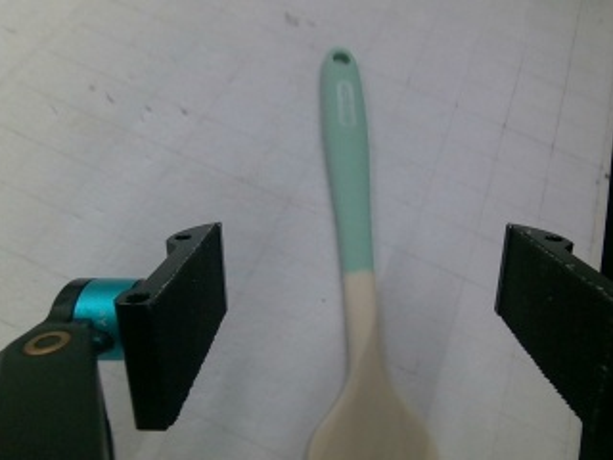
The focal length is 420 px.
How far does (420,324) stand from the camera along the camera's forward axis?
0.145m

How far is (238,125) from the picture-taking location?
172 millimetres

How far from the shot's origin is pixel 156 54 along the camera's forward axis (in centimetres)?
18.4

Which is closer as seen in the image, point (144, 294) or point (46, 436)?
point (46, 436)

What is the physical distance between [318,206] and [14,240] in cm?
10.6

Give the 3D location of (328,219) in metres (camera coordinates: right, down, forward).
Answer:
(0.008, -0.004, 0.159)

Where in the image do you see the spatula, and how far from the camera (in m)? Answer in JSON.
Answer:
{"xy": [347, 192], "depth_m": 0.161}

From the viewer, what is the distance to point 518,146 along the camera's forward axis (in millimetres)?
183

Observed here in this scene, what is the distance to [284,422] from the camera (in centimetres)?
12.8

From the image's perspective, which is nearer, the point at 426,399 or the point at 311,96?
the point at 426,399

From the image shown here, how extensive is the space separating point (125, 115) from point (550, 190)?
18.0 cm

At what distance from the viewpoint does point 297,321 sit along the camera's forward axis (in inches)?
5.59

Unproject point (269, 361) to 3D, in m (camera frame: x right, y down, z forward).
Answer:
(-0.012, 0.043, 0.136)

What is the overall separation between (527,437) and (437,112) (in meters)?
0.134

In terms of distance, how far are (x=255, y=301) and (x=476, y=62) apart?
0.159 m

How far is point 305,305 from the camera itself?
0.144 meters

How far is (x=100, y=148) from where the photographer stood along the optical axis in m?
0.162

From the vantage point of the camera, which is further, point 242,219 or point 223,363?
point 242,219
